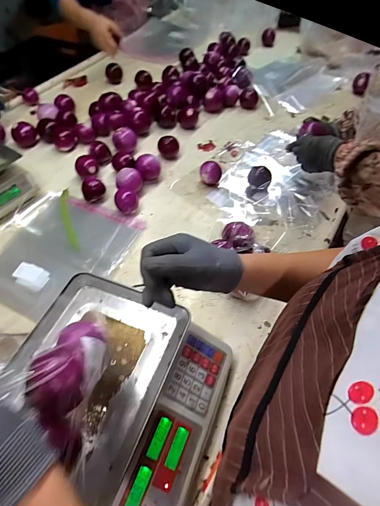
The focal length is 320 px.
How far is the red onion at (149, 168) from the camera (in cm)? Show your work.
Edges: (148, 153), (148, 182)
True span: about 8.2 cm
Span in pixels = 182 - 153 = 29 px
Distance from the camera = focal length * true span / span in pixels = 320 * 8.2 / 29 = 90.5 cm
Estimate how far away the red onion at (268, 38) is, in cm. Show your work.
Edges: (268, 27), (268, 47)
True span: about 8.1 cm
Span in pixels = 47 - 27 = 20 px
Distance from the camera = focal length * true span / span in pixels = 320 * 8.1 / 20 = 129.6 cm
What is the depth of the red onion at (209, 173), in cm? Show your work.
Edges: (210, 160), (210, 187)
True span: about 7.4 cm
Span in pixels = 187 - 160 = 27 px
Distance from the camera = focal length * true span / span in pixels = 320 * 7.4 / 27 = 87.7 cm
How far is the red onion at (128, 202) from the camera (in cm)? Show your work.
Edges: (126, 189), (126, 215)
True span: about 6.8 cm
Span in pixels = 215 - 189 = 26 px
Distance from the camera = focal length * true span / span in pixels = 320 * 6.8 / 26 = 83.7 cm
